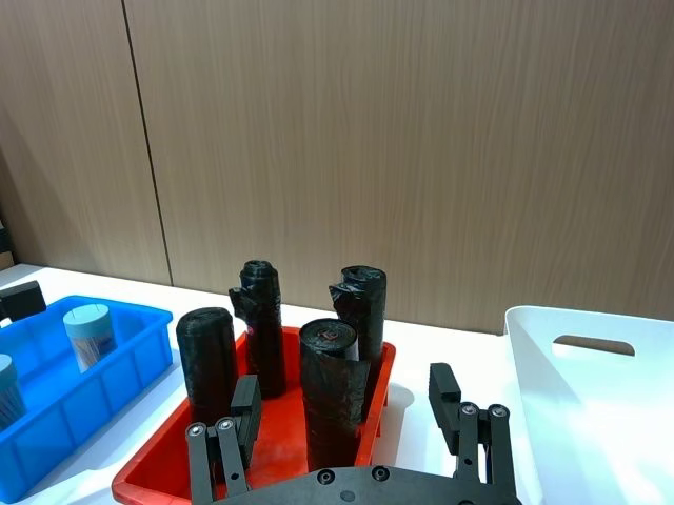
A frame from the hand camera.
1. Are the camera and the swab tub at pixel (87, 334) more than 110 centimeters apart? (yes/no)
Not visible? Then just say "absent".
no
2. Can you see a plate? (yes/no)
no
3. Give a pixel on a blue box, and its distance along the optical axis in centimeters. Not visible? Then just say "absent".
(116, 363), 45.1 centimeters
